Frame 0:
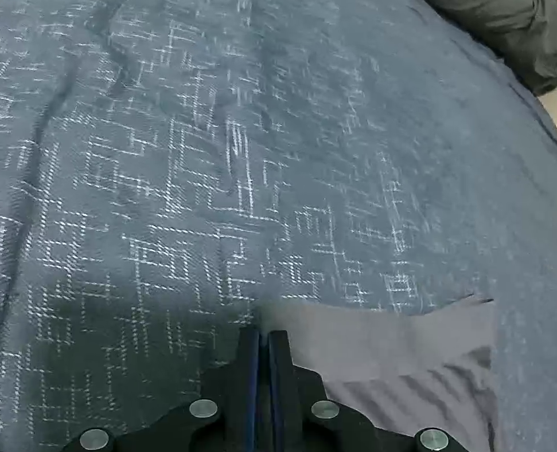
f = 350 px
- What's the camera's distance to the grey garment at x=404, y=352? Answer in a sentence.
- The camera is separated from the grey garment at x=404, y=352 by 15.9 centimetres.
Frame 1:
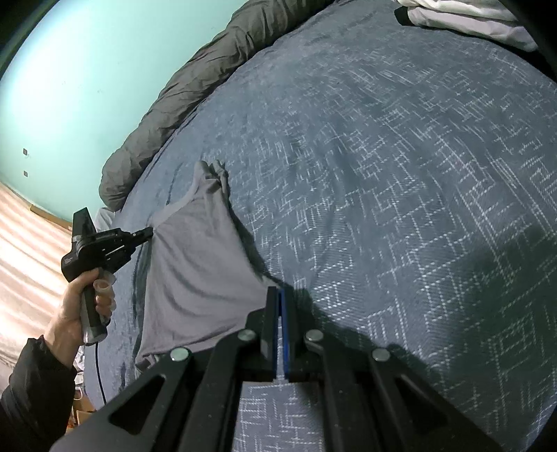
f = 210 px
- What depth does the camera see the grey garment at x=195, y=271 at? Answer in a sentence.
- The camera's distance to the grey garment at x=195, y=271 comes out to 19.9 centimetres.
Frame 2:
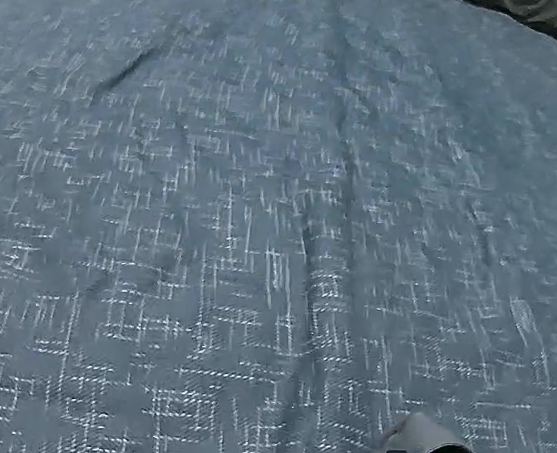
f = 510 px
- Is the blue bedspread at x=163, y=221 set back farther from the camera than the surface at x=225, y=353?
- Yep.
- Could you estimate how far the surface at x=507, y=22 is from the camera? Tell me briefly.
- The depth of the surface at x=507, y=22 is 75.2 centimetres.
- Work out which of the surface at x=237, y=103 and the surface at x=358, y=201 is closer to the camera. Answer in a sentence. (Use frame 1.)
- The nearer to the camera, of the surface at x=237, y=103 and the surface at x=358, y=201, is the surface at x=358, y=201.
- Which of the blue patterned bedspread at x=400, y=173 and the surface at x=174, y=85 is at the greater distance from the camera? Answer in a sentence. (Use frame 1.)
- Between the surface at x=174, y=85 and the blue patterned bedspread at x=400, y=173, the one that lies farther from the camera is the surface at x=174, y=85.
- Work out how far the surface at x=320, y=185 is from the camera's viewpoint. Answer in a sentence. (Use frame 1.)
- The image puts the surface at x=320, y=185 at a depth of 14.8 centimetres.
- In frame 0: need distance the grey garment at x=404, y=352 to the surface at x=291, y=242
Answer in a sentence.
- distance from the grey garment at x=404, y=352 to the surface at x=291, y=242 is roughly 7.9 centimetres
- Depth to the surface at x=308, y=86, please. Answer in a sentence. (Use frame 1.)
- Along the camera's viewing axis, the surface at x=308, y=86 is 22.4 centimetres out.
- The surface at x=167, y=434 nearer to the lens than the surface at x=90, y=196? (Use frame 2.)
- Yep.
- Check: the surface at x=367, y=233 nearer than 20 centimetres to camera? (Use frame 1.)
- Yep.
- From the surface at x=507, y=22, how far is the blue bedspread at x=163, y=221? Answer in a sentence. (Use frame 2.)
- The surface at x=507, y=22 and the blue bedspread at x=163, y=221 are 75.2 centimetres apart.
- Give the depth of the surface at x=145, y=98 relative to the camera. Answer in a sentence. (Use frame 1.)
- The camera's distance to the surface at x=145, y=98 comes out to 83.5 centimetres.
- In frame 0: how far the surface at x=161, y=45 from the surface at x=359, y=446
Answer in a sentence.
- The 3D distance between the surface at x=161, y=45 and the surface at x=359, y=446 comes to 20.4 centimetres.
